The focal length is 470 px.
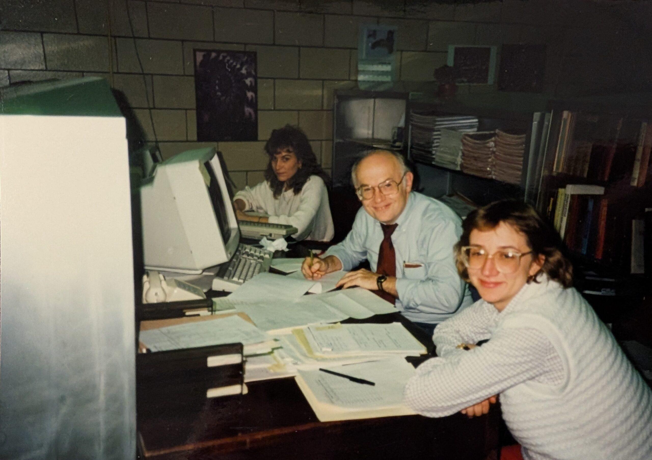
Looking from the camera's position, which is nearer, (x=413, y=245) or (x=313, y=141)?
(x=413, y=245)

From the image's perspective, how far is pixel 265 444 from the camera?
90 centimetres

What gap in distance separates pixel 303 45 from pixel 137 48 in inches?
44.2

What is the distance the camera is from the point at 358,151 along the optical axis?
362cm

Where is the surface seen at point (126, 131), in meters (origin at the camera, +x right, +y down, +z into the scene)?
(-0.29, -0.14, 0.69)

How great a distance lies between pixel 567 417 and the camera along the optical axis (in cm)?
106

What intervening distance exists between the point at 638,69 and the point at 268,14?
100 inches

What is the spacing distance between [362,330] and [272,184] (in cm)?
211

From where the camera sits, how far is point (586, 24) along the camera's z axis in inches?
144

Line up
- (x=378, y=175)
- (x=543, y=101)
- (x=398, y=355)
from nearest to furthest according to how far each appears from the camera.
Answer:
1. (x=398, y=355)
2. (x=378, y=175)
3. (x=543, y=101)

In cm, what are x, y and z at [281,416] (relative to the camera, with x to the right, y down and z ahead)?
(-9, 38, 95)

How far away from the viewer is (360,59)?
3570 mm

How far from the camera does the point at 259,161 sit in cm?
354

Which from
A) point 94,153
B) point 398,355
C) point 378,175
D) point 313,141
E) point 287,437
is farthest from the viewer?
point 313,141

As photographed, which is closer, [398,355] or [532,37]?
[398,355]

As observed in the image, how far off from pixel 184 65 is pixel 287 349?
2.62m

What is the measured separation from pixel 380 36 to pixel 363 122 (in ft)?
2.13

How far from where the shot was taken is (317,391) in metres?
1.03

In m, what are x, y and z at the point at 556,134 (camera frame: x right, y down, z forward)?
(1.01, -0.42, 2.09)

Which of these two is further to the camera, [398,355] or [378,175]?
[378,175]

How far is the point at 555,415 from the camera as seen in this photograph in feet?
3.51

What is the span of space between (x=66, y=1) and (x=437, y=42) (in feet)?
8.52

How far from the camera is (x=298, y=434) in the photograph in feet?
3.01
